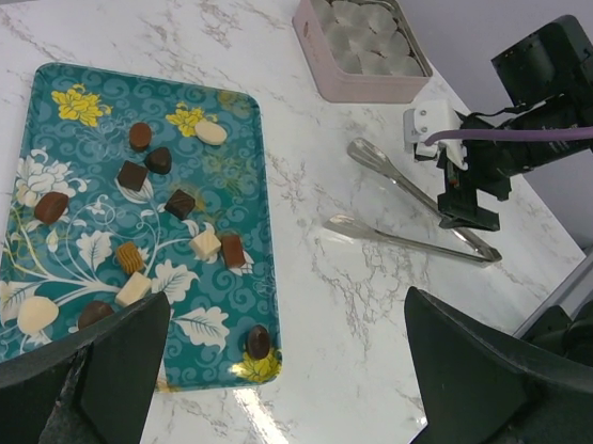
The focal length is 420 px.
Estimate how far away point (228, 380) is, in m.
0.421
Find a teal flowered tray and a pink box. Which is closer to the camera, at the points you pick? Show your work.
Teal flowered tray: at (84, 109), depth ~ 48.6 cm
Pink box: at (339, 86), depth ~ 60.7 cm
Depths: 48.6 < 60.7
Closer to the camera: teal flowered tray
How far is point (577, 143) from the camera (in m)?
0.377
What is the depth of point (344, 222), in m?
0.553
